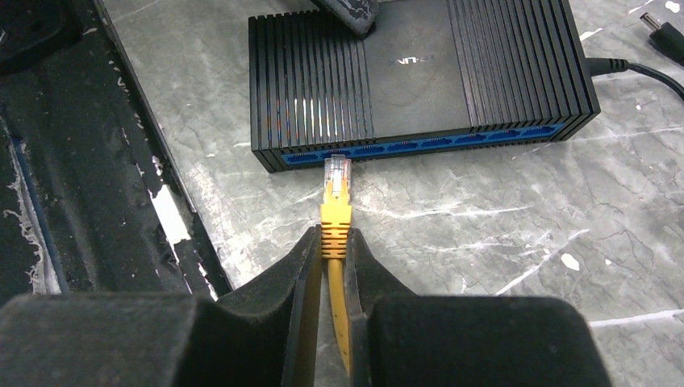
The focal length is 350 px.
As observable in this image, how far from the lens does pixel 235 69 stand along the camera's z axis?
0.183 m

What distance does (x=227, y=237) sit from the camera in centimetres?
16.2

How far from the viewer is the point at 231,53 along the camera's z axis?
0.185 meters

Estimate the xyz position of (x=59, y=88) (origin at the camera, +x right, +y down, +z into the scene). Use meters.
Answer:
(-0.155, -0.056, 0.186)

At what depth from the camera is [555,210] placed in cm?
15.4

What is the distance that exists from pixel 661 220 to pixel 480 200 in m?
0.077

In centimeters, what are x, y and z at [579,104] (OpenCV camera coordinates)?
(9.1, -3.4, 13.7)

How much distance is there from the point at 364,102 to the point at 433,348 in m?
0.126

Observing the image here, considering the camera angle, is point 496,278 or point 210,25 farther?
point 210,25

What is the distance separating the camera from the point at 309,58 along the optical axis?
15.2 cm

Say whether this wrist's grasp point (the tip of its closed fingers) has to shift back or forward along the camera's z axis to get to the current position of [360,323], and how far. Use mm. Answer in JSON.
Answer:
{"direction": "back", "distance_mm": 106}

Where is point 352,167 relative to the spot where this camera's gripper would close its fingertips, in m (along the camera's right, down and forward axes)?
(0.008, -0.030, 0.016)

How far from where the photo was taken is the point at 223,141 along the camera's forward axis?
174mm

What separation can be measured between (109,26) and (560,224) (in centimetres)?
25.6

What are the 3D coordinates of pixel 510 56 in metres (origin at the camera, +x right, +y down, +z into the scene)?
(0.068, -0.056, 0.145)

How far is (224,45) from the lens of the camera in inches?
7.37

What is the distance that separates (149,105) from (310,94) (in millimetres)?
94

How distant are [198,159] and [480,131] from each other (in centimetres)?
13.2

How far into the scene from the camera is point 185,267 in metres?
0.159

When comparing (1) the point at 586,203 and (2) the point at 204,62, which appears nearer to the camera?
(1) the point at 586,203

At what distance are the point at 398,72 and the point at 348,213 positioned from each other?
63 mm

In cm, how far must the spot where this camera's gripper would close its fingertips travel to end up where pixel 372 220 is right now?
2.0

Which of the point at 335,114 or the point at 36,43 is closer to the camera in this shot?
the point at 335,114

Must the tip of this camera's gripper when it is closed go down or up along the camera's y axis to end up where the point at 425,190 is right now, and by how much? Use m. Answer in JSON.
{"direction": "up", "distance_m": 0.019}

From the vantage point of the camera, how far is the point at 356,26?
5.73 inches
